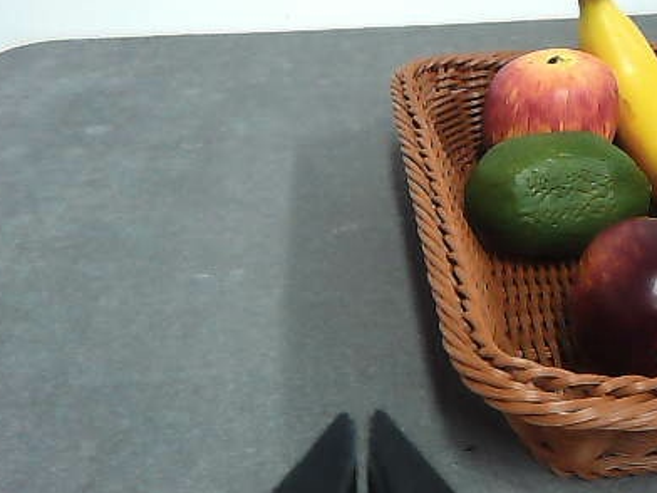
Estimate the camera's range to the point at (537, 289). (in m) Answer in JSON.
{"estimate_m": 0.337}
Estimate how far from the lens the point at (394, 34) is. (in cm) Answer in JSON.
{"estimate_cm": 68.5}
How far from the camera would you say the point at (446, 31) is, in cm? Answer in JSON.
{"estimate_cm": 68.9}
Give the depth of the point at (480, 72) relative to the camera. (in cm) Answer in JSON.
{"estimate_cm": 43.8}
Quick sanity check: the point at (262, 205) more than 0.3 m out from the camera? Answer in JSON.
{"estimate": true}
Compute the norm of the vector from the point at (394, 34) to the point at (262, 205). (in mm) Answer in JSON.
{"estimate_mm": 320}
